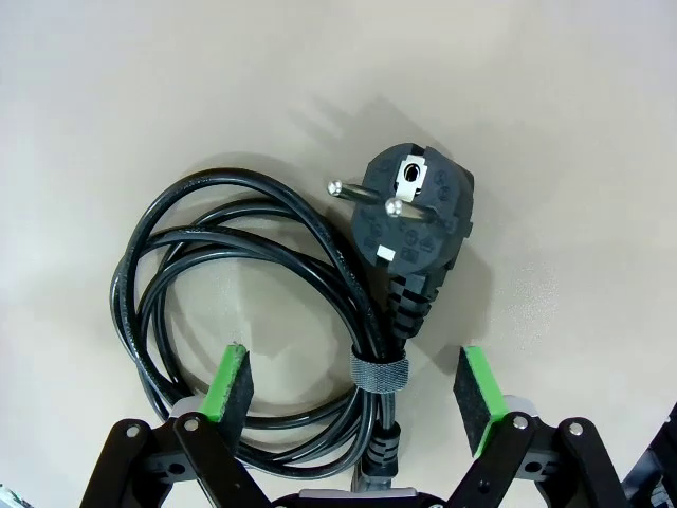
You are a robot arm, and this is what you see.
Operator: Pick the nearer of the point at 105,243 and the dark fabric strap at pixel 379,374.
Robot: In the comparison between the point at 105,243 and the dark fabric strap at pixel 379,374, the closer to the camera is the dark fabric strap at pixel 379,374.
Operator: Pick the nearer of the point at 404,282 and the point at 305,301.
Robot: In the comparison between the point at 404,282 and the point at 305,301, the closer to the camera is the point at 404,282.
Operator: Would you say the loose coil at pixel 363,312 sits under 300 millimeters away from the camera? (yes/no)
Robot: Yes
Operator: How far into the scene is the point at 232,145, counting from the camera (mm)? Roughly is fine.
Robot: The camera sees the point at 232,145 at a depth of 130 millimeters.
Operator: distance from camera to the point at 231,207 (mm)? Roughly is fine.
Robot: In this image, the depth of the point at 231,207 is roughly 133 millimeters.
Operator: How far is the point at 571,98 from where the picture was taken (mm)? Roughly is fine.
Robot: From the viewpoint of this photo, the point at 571,98 is 109 millimeters away.
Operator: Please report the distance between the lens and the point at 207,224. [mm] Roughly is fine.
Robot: The scene depth at the point at 207,224 is 137 millimeters.
